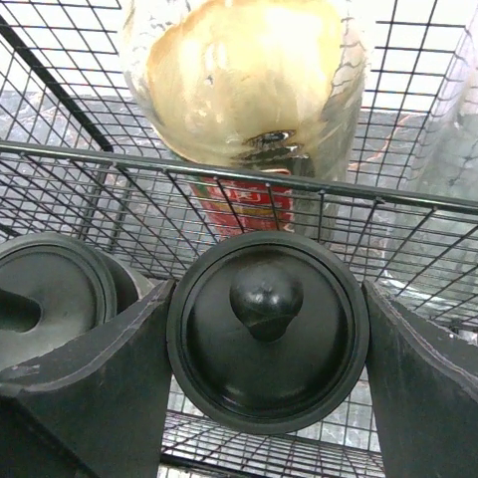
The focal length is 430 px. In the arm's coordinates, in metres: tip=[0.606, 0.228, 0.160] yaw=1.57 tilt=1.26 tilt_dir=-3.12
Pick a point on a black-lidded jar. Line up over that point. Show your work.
Black-lidded jar: pixel (265, 334)
Where the gripper would land: (271, 289)
Gap right in the image: about 0.001 m
Gap up in the image: about -0.021 m
Image right, in the arm's axes = (cos(yaw), sin(yaw)) = (cos(1.57), sin(1.57)) = (0.001, 1.000)
Image up, in the arm's axes = (-sin(yaw), cos(yaw)) = (-1.000, 0.001)
Move = gap right * image right + gap up * image up = 0.001 * (0.001, 1.000) + (-0.021) * (-1.000, 0.001) = (0.021, 0.001) m
New position = tip + move = (0.606, 0.228) + (0.021, 0.001) = (0.627, 0.229) m
Distance to move = sqrt(0.021^2 + 0.001^2) = 0.021 m
Already lined up (within 0.02 m)? 0.021 >= 0.02, so no
